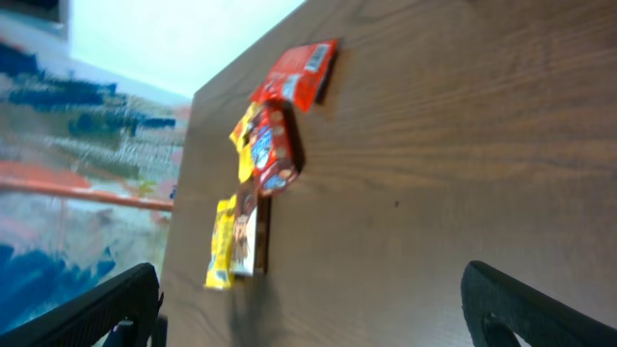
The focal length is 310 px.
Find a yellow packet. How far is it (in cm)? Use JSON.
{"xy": [219, 278], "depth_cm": 54.0}
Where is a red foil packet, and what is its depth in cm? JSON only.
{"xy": [296, 76], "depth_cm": 45.7}
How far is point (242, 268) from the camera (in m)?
0.49
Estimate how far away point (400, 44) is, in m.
0.36
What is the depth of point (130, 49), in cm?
90.1
